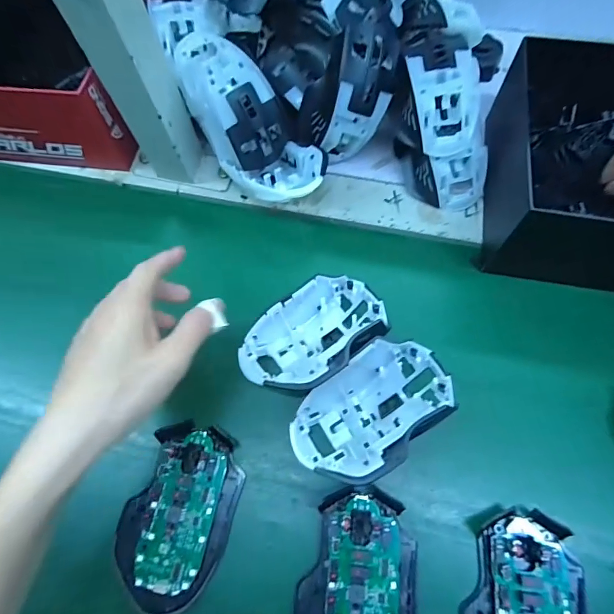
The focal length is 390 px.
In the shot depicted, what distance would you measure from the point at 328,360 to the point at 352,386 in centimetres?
4.0

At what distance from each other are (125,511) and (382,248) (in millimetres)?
293

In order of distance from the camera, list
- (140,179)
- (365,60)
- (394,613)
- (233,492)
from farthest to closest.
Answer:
(140,179) → (365,60) → (233,492) → (394,613)

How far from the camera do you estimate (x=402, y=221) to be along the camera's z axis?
359mm

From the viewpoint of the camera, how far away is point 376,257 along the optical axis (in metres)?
0.365

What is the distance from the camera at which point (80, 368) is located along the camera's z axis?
0.698ft

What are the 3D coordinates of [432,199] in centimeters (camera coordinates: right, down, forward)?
(11.6, -9.9, 35.9)

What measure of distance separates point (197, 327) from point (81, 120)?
0.753 feet

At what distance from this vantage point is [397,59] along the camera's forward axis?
1.072 feet

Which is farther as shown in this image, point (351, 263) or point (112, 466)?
point (351, 263)

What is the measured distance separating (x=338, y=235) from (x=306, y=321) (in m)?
0.093

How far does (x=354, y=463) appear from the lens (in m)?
0.255

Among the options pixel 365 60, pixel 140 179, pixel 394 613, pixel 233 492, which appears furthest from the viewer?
pixel 140 179

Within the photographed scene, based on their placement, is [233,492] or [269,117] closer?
[233,492]

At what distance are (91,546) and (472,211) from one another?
0.402 m

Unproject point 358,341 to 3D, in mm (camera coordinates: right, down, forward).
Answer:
(38, 25, 283)

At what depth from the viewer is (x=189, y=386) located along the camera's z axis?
322 mm

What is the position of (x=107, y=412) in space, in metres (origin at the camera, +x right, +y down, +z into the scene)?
(-0.101, 0.053, 0.197)

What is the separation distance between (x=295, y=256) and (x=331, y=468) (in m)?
0.182

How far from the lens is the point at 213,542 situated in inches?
10.51

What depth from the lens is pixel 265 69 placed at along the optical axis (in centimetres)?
36.5

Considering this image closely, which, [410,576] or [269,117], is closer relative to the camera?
[410,576]

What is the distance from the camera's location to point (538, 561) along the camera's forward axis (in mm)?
250
